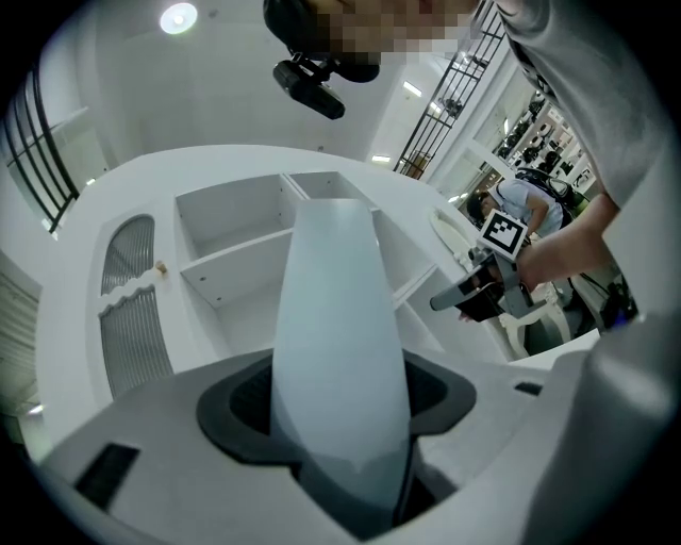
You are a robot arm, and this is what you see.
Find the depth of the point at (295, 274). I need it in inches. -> 4.2
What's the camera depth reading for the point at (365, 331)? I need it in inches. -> 3.6
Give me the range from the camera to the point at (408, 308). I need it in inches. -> 27.4
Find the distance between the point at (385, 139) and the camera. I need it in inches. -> 127.6
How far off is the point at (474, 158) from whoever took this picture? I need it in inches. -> 98.3
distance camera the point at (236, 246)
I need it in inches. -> 13.4
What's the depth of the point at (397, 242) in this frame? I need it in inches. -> 24.1
